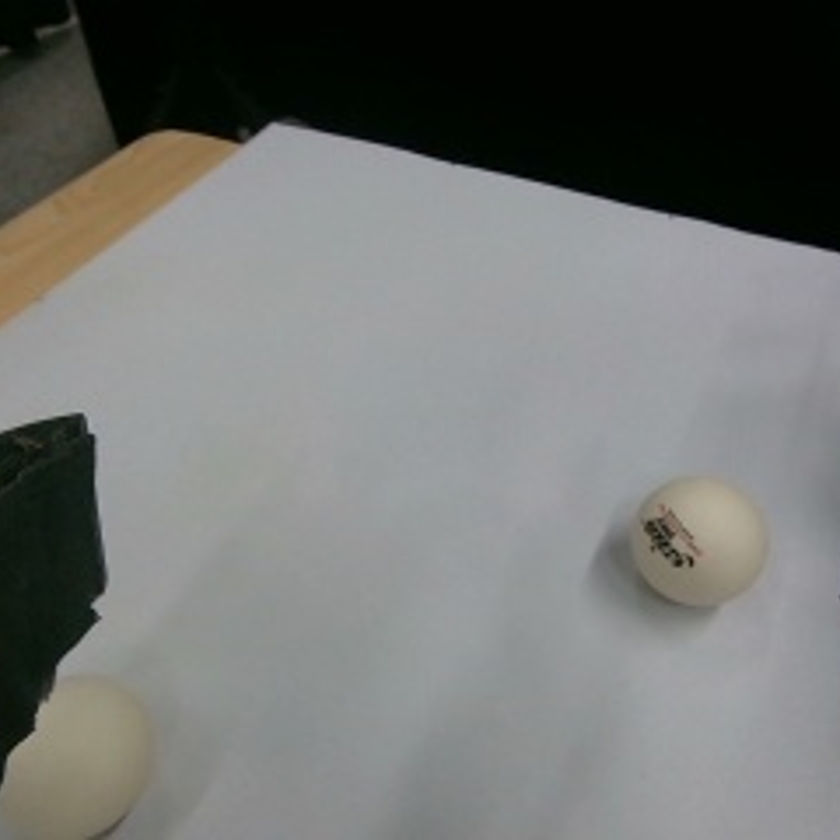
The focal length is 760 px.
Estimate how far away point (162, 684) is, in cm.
22.6
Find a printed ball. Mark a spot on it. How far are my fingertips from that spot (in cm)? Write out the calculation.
Where the fingertips would meet: pixel (471, 464), depth ≈ 11.2 cm
Printed ball: pixel (701, 540), depth ≈ 21.6 cm
Forward = object depth - fingertip depth = 21.6 - 11.2 = 10.4 cm
Right of the fingertips ≈ 7.6 cm
Down from the fingertips ≈ 2.8 cm
Straight-line distance = √(forward² + right² + down²) = √(10.4² + 7.6² + 2.8²) = 13.2 cm
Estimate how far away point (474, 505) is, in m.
0.270
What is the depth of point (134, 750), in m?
0.189
